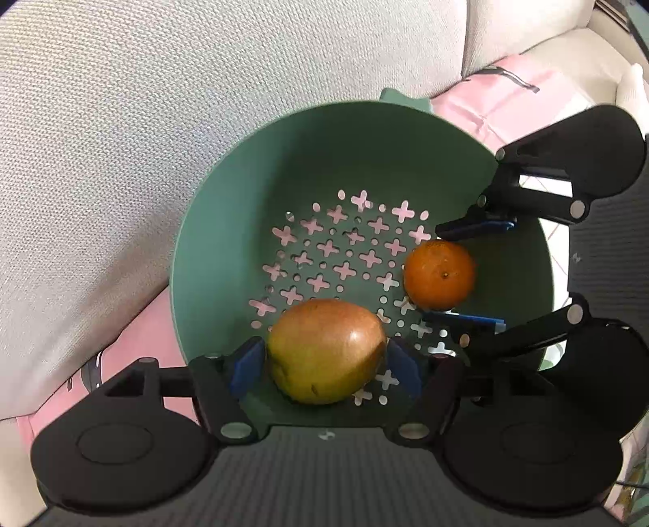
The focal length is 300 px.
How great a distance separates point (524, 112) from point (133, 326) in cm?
44.5

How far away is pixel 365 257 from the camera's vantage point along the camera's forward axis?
0.690 feet

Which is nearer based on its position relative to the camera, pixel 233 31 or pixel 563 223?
pixel 563 223

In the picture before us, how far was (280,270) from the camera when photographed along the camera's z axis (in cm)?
20.9

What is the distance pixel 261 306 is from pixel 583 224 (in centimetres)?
18.8

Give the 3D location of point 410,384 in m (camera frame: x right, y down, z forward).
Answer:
(0.033, 0.044, 0.108)

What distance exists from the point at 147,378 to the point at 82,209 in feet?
0.47

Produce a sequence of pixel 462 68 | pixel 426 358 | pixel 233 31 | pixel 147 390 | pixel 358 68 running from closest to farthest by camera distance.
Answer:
pixel 147 390 → pixel 426 358 → pixel 233 31 → pixel 358 68 → pixel 462 68

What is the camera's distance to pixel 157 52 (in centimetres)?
11.7

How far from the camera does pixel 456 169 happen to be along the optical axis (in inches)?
6.45

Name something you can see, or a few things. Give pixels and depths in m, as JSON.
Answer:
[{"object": "orange mandarin", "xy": [440, 274], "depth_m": 0.165}, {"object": "beige sofa cushion", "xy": [162, 101], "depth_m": 0.140}, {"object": "yellow-red pear", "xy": [327, 351], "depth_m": 0.122}, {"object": "pink cloth", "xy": [503, 97], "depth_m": 0.249}, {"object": "green colander", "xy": [260, 170], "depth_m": 0.174}]

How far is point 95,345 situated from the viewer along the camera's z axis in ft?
0.72

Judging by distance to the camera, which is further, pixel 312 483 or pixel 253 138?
pixel 253 138

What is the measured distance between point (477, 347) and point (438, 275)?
54 millimetres

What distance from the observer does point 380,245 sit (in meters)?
0.21

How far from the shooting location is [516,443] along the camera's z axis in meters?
0.05

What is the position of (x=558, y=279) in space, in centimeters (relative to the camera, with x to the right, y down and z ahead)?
(19.4, 0.8, 19.7)

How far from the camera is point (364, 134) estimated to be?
0.571ft
